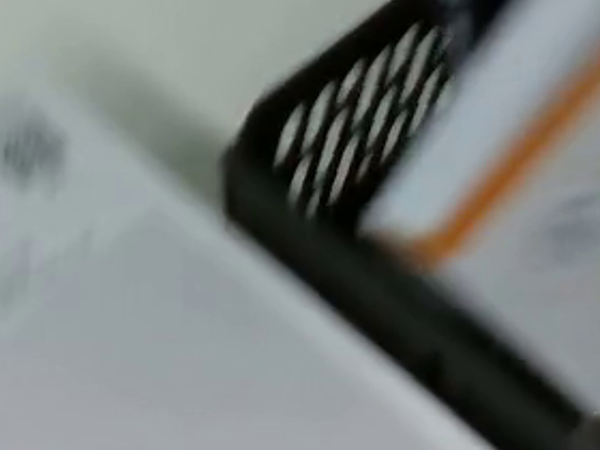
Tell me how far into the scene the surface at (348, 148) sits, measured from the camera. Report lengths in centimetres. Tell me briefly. 42.0 cm.
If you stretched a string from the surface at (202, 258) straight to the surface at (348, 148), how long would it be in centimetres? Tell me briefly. That's roughly 6.7 cm.
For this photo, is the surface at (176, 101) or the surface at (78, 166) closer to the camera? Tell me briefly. Going with the surface at (78, 166).
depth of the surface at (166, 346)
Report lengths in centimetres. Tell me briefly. Around 36.7 cm.
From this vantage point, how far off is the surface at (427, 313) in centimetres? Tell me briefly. 34.3 cm from the camera.
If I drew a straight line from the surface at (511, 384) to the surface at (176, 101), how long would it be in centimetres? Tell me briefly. About 20.7 cm.
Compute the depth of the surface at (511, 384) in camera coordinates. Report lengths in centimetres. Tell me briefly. Maybe 33.2 cm.
